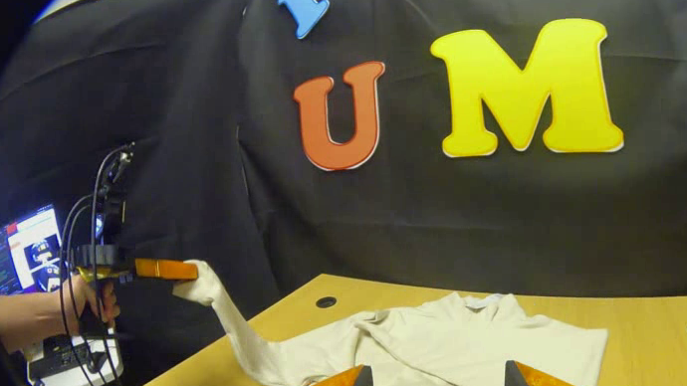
Which one is more in the foreground, the surface at (449, 78) or the surface at (364, 33)?
a) the surface at (364, 33)
b) the surface at (449, 78)
b
What's the distance between the surface at (449, 78) and the surface at (489, 67)?
a) 59 mm
b) 90 mm
b
Let me know whether the surface at (362, 247) is farther from the camera than 2000 mm.
a) Yes
b) No
b
Work out how far the surface at (364, 33) is from the surface at (362, 247).
a) 1199 mm
b) 361 mm
c) 198 mm
d) 658 mm
d
How far from the camera would you say the surface at (315, 302) is?
a) 437 mm
b) 809 mm
b
